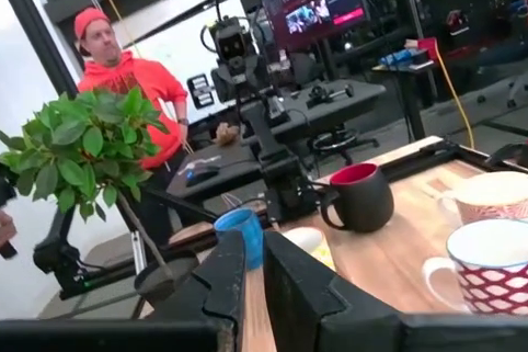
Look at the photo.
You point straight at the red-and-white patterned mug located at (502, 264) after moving 24.5 centimetres to the right and 12.8 centimetres down.
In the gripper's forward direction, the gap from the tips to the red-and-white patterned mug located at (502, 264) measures 18.2 centimetres.
